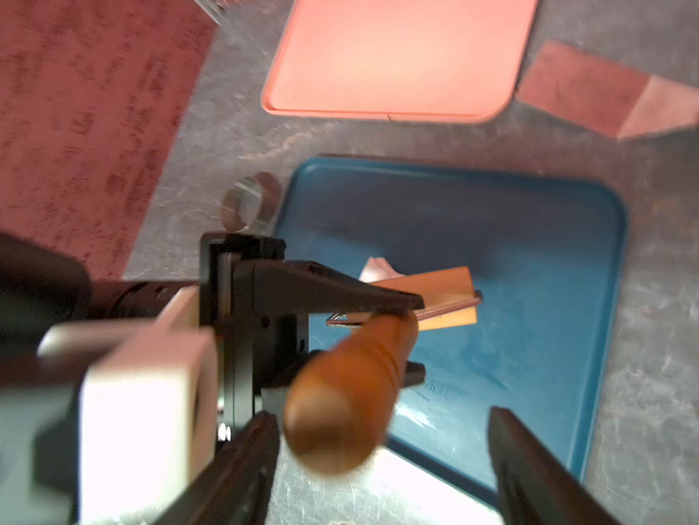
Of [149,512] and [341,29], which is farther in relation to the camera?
[341,29]

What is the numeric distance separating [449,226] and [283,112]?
317mm

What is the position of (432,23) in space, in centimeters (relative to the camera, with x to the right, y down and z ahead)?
(10.6, -28.4, 37.5)

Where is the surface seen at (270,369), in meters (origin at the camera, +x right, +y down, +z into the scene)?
(-0.036, 0.046, 0.149)

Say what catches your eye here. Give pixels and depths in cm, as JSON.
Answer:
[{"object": "blue tray", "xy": [538, 245], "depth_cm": 26.6}, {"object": "wooden roller", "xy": [349, 397], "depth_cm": 8.5}]

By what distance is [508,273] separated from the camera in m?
0.27

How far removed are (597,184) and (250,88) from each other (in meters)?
0.54

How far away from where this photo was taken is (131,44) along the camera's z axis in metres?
0.61

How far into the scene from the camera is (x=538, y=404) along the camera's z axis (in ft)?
0.80

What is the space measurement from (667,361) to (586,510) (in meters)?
0.25

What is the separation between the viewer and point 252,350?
0.14m

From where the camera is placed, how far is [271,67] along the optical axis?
527 mm

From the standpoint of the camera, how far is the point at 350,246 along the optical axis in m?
0.37

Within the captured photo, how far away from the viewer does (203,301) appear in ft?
0.47

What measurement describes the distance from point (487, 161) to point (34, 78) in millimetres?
701

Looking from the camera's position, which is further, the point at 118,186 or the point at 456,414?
the point at 118,186

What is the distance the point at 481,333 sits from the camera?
277 millimetres

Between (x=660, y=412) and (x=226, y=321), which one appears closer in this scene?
(x=226, y=321)
